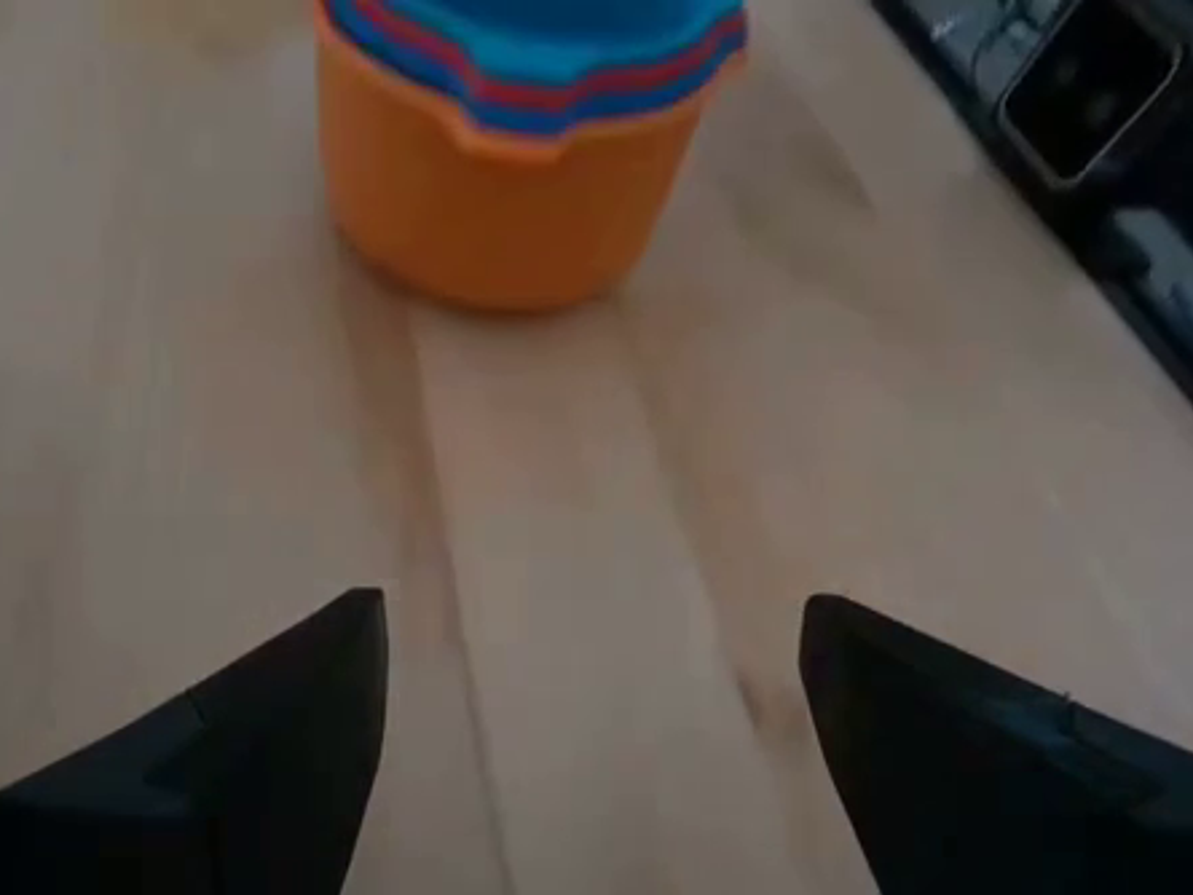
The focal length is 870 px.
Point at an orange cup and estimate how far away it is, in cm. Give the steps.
Location: (508, 218)
Edge pixels: (322, 145), (660, 208)
Size in pixels = √((660 - 322)² + (208 - 145)²) = 344 px
Real size ≈ 7.1 cm
Depth = focal length · real size / size in pixels = 870 · 7.1 / 344 = 18.0 cm
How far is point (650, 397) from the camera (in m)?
0.188
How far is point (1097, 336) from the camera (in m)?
0.231
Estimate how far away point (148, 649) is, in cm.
13.5
